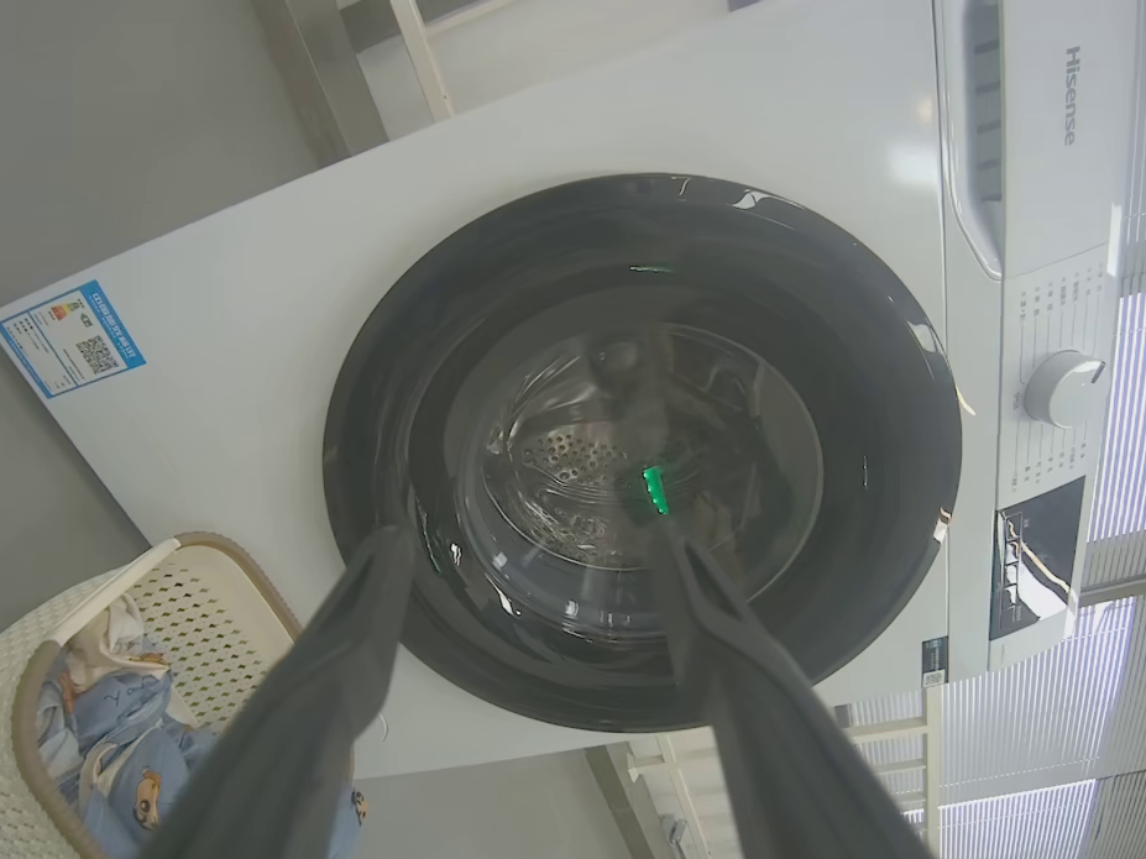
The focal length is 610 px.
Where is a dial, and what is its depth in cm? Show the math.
Location: (1062, 388)
Edge pixels: (1031, 376), (1103, 401)
Size in the image = sqrt((1103 - 1031)**2 + (401 - 376)**2) = 76 px
Real size ~ 5.5 cm
Depth = focal length * real size / size in the image = 610 * 5.5 / 76 = 44.1 cm
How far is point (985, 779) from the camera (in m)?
2.174
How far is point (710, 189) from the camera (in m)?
0.369
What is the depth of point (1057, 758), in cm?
209.6
